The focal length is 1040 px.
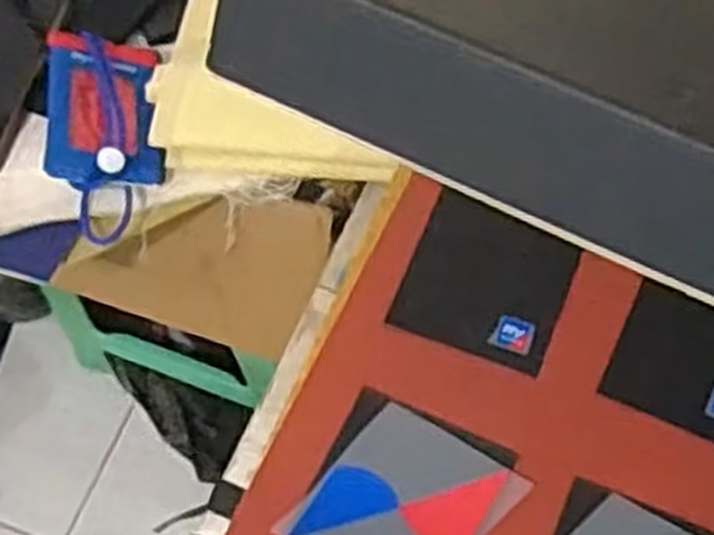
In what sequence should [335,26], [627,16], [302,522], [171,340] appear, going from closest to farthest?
[335,26] → [627,16] → [302,522] → [171,340]

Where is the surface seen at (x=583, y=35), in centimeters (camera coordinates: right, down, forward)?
(6.4, -6.5, 29.1)

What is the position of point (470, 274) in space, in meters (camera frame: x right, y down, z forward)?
(0.063, 0.004, 0.579)

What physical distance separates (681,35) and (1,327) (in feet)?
3.994

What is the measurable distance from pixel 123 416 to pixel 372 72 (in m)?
1.135

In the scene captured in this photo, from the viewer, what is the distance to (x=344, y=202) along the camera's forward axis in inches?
30.03

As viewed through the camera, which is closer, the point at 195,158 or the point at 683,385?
the point at 683,385

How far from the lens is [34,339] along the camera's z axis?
1390mm

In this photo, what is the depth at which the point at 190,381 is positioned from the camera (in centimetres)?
130.5

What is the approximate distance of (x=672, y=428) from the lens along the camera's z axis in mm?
537

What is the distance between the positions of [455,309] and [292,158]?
0.765ft

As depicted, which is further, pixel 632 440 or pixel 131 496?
pixel 131 496

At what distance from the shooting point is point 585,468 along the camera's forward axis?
0.528 metres

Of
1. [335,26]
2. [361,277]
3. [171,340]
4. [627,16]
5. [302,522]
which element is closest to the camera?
[335,26]

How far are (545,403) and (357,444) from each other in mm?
102

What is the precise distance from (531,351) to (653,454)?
8.5 cm

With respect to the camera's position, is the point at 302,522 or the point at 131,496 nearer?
the point at 302,522

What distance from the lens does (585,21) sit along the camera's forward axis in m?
0.303

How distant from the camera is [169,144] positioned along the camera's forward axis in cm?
74.6

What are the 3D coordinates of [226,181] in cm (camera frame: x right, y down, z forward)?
(-9.1, -6.1, 75.7)

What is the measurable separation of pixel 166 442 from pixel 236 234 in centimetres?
62.2

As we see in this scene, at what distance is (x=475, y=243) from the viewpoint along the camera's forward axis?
586mm

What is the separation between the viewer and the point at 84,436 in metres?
1.332
